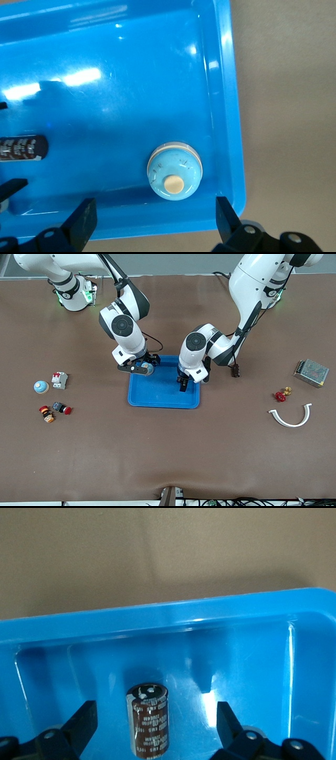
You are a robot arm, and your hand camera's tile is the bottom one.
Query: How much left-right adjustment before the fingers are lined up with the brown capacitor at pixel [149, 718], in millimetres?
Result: 3 to the left
